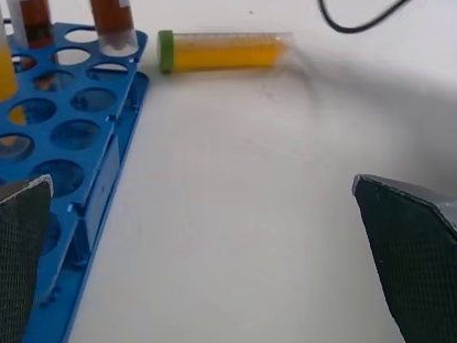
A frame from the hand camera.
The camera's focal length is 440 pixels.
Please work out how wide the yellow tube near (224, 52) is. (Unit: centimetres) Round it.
3 centimetres
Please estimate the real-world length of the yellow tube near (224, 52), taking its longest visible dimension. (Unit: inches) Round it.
4 inches
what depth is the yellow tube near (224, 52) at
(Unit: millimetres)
373 millimetres
